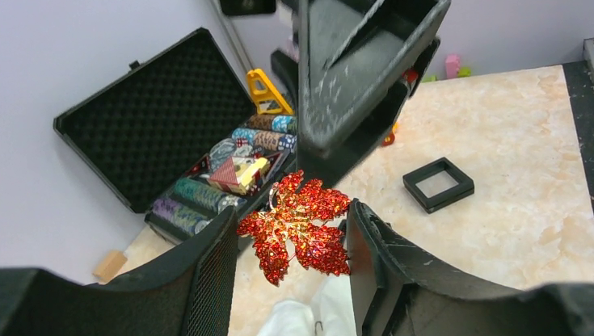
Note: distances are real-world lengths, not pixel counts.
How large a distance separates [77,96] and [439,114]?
2.068ft

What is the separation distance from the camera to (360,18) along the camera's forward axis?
156 millimetres

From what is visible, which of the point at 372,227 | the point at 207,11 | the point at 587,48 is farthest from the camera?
the point at 207,11

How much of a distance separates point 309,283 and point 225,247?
0.366m

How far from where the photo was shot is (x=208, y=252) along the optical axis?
3.66 inches

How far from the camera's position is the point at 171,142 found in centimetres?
65.4

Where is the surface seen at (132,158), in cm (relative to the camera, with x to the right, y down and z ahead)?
(-28.9, -1.6, 61.2)

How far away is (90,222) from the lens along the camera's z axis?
1.999 ft

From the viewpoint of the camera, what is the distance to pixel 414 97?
2.276 feet

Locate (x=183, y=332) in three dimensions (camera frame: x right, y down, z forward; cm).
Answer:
(-2.3, 3.3, 6.9)

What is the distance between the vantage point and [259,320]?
1.430 ft

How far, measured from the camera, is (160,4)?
727mm

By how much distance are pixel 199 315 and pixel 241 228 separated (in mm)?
58

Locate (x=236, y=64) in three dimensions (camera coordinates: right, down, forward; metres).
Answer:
(-0.159, -0.273, 0.918)

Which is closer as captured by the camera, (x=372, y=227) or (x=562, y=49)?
(x=372, y=227)

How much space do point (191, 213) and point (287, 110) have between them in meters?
0.335

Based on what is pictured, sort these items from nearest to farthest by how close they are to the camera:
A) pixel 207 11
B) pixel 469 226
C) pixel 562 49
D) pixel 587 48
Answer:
pixel 469 226 → pixel 587 48 → pixel 562 49 → pixel 207 11

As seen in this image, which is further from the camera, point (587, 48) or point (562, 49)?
point (562, 49)

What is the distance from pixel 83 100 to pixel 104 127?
53mm

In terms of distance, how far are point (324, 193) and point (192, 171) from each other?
0.551m

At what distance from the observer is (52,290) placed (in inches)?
1.46

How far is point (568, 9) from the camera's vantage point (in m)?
0.607

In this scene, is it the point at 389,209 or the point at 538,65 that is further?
the point at 538,65
